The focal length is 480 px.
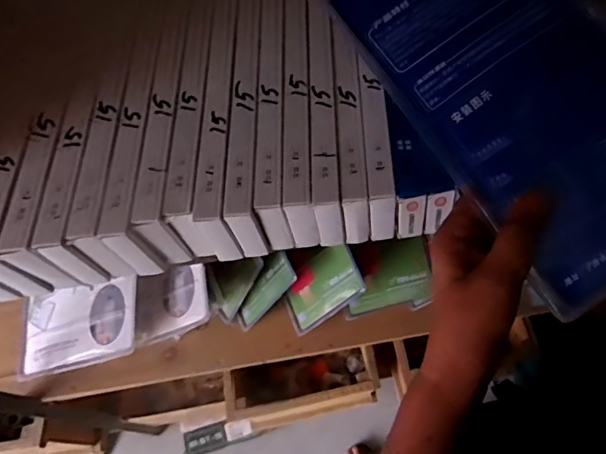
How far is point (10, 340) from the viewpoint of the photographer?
3.050 ft

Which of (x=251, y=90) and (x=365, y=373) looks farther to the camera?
(x=365, y=373)

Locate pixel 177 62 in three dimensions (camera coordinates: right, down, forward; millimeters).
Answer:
(-101, -139, 433)

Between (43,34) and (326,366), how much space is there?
93.0cm

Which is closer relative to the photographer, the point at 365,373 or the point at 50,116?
the point at 50,116

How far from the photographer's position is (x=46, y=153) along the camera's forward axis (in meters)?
0.404

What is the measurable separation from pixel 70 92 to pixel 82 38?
0.200 feet

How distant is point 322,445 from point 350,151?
3.809ft

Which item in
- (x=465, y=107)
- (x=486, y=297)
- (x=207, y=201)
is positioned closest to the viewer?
(x=486, y=297)

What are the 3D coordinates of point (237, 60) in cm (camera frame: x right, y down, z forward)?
(-5.2, -14.2, 42.9)

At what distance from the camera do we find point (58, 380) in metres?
0.872

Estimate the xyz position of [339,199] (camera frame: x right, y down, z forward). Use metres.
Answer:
(0.029, -0.021, 0.356)

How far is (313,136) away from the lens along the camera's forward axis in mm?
384

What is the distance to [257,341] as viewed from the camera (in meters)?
0.887

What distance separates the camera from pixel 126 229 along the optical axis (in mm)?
368

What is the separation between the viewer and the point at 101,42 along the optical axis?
45.5cm

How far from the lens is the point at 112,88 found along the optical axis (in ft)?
1.409

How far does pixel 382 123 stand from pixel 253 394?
3.309 feet

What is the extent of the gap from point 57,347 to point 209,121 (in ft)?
2.014

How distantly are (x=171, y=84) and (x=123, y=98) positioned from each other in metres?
0.039

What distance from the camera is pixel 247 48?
1.427 feet

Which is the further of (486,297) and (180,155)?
(180,155)

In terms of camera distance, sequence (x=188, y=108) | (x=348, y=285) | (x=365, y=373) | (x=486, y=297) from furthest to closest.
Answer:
(x=365, y=373) → (x=348, y=285) → (x=188, y=108) → (x=486, y=297)
